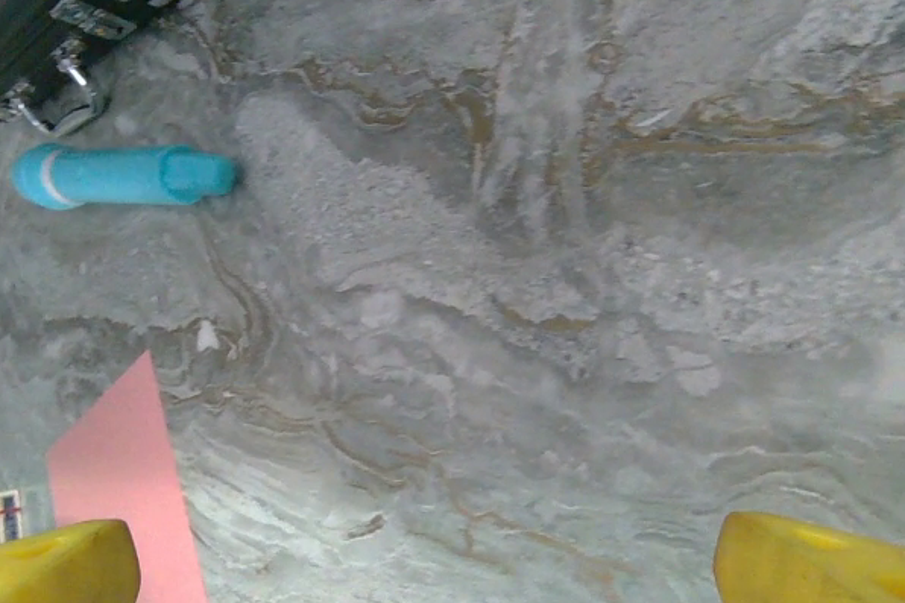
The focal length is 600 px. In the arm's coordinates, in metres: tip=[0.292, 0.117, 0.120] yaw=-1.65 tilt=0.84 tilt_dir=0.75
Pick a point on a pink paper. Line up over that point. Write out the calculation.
Pink paper: pixel (113, 465)
Going straight down, the gripper lands at: (658, 459)
Offset right in the picture ≈ -0.367 m
Offset up in the picture ≈ -0.033 m
Picture right, in the arm's axes = (cos(yaw), sin(yaw)) = (cos(-1.65), sin(-1.65)) = (-0.079, -0.997)
Picture up, in the arm's axes = (-sin(yaw), cos(yaw)) = (0.997, -0.079)
Move = offset right · picture right + offset up · picture up = -0.367 · (-0.079, -0.997) + (-0.033) · (0.997, -0.079) = (-0.004, 0.369) m
New position = tip + move = (0.292, 0.117) + (-0.004, 0.369) = (0.288, 0.486) m
Length of the move = √((-0.004)² + 0.369²) = 0.369 m
Lined up to begin with (within 0.02 m)? 0.369 ≥ 0.02, so no
